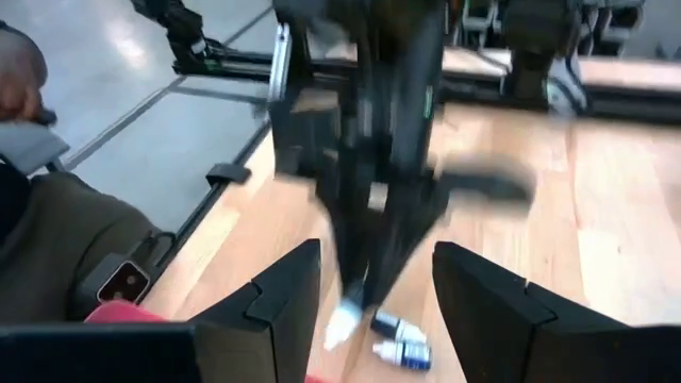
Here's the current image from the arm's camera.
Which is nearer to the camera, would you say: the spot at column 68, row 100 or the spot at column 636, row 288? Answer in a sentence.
I'd say the spot at column 636, row 288.

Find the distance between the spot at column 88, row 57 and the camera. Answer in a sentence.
Its depth is about 2723mm.

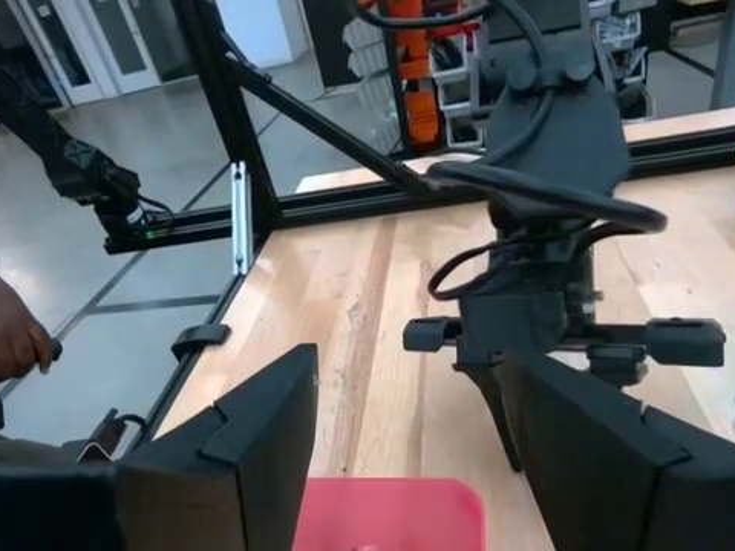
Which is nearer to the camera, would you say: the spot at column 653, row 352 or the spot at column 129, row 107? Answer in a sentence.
I'd say the spot at column 653, row 352.

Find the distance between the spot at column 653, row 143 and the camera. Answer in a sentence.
Its depth is about 630mm.

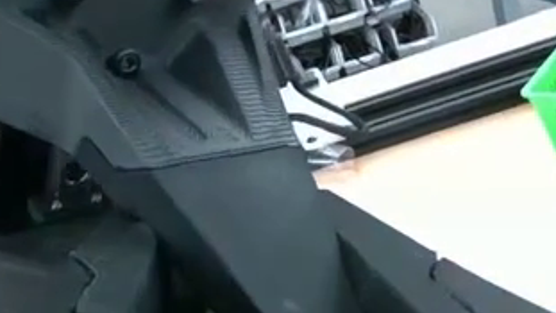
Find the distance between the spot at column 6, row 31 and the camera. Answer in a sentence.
Its depth is about 81mm.

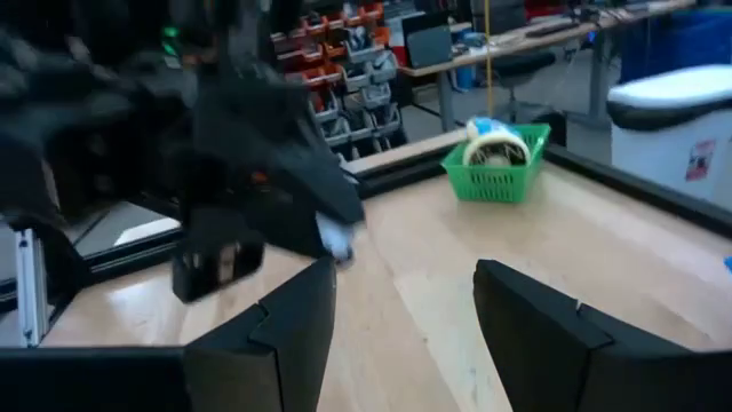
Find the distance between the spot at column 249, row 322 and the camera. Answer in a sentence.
Its depth is about 66mm.

